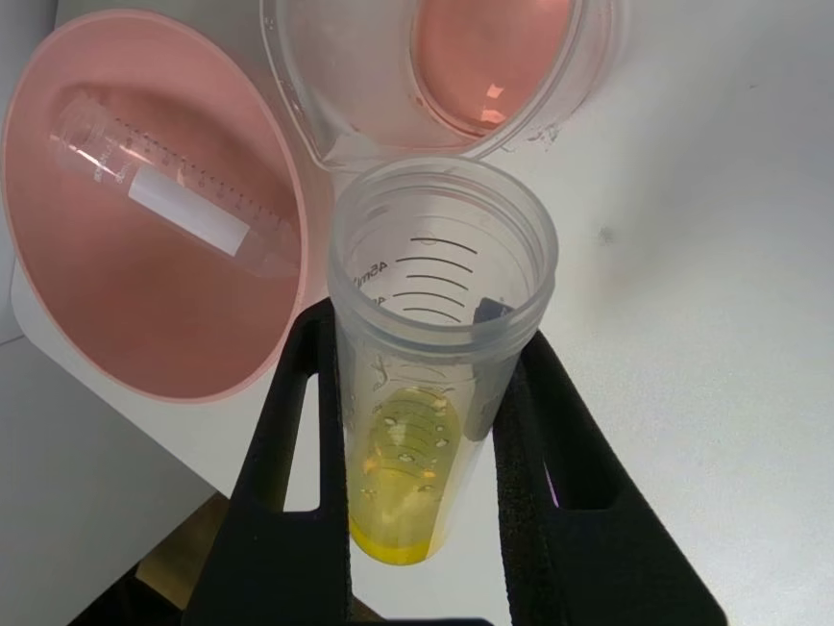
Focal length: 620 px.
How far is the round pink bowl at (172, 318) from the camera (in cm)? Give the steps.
Real size ≈ 13.2 cm
Edges: (40, 301), (269, 110)
Size in pixels = √((269 − 40)² + (301 − 110)²) = 298 px
Depth = focal length × real size / size in pixels = 620 × 13.2 / 298 = 27.5 cm
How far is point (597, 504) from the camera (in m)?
0.082
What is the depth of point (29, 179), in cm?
26.7
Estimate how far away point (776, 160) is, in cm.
21.0
